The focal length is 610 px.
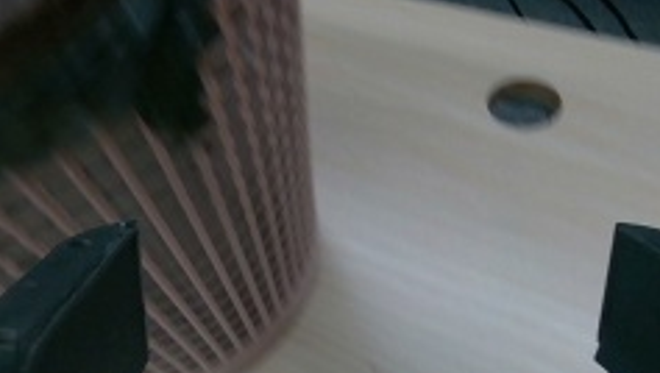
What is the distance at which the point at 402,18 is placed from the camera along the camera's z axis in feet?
1.653

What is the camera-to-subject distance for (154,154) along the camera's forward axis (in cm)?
17.9

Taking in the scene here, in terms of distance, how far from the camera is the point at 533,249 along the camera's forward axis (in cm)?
35.0

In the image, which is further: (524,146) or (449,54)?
(449,54)

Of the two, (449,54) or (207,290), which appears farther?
(449,54)

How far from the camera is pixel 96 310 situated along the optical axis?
0.077m

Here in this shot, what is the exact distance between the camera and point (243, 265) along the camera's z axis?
250 millimetres

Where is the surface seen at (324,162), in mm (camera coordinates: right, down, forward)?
(-4, -16, 416)

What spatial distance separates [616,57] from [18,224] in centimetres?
41.2

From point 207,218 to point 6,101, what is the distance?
0.276ft

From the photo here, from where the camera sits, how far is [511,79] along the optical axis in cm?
44.2

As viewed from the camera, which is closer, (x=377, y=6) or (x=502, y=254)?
(x=502, y=254)

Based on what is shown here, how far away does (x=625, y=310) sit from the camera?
0.091 metres

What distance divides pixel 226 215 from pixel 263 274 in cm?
5.4

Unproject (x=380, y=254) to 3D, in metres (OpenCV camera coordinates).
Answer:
(0.030, 0.041, 0.362)

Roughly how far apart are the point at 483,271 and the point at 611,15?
129.5 cm

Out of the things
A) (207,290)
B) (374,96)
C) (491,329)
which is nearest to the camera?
(207,290)

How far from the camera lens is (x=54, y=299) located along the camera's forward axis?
71 millimetres

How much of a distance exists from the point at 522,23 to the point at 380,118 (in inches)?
5.67

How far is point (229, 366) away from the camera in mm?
312

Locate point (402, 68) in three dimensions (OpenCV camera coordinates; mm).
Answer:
(55, -89, 465)

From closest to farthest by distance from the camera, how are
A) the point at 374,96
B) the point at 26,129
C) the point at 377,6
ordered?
the point at 26,129, the point at 374,96, the point at 377,6

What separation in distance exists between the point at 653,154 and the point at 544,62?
106 mm
